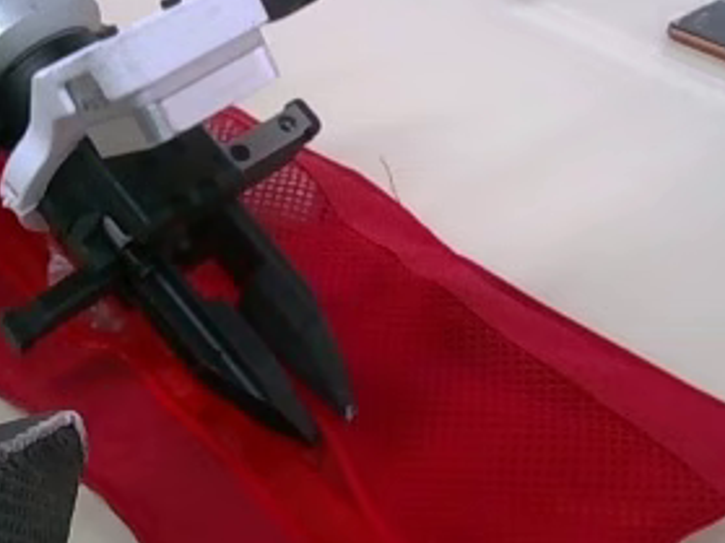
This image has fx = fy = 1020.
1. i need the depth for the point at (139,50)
About 25.2 cm.
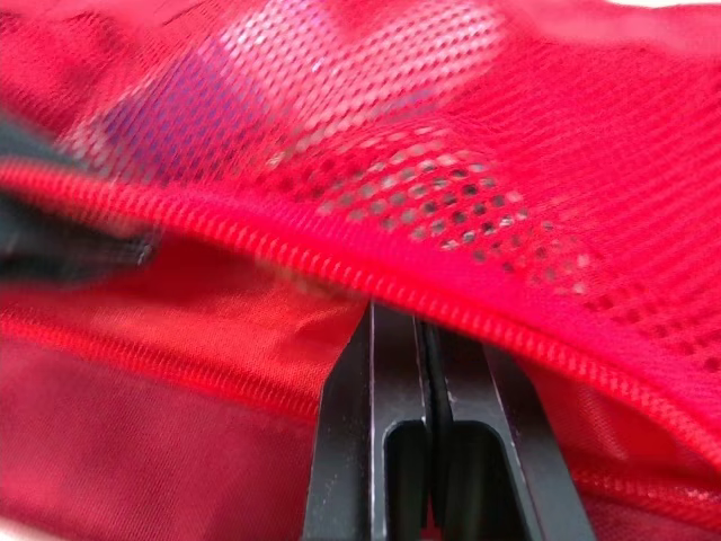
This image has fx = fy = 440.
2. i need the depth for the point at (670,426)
About 6.3 cm.
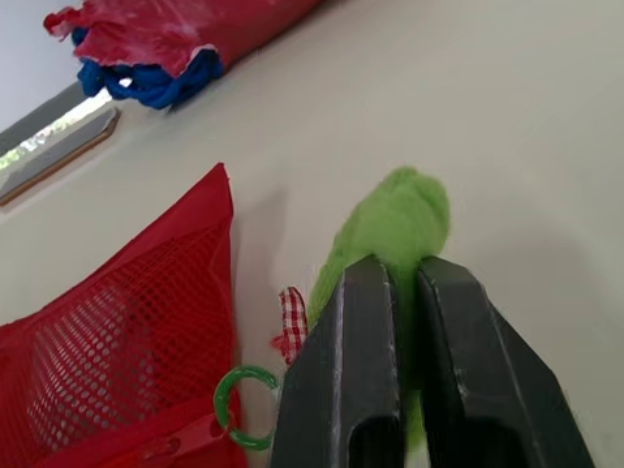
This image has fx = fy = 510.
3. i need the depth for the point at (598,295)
About 13.1 cm.
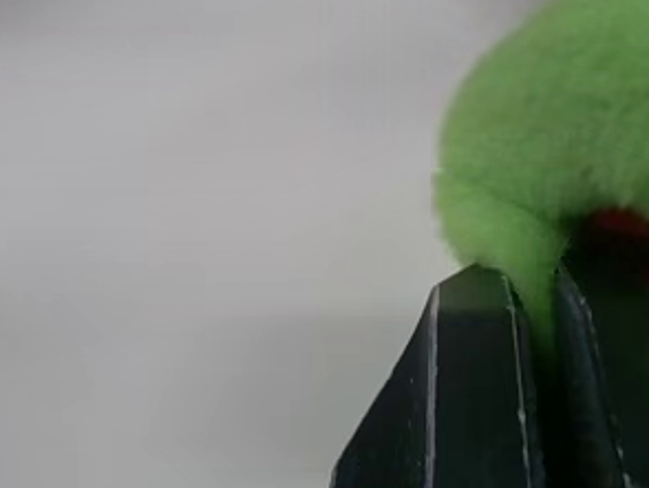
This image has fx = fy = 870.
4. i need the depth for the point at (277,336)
About 11.3 cm.
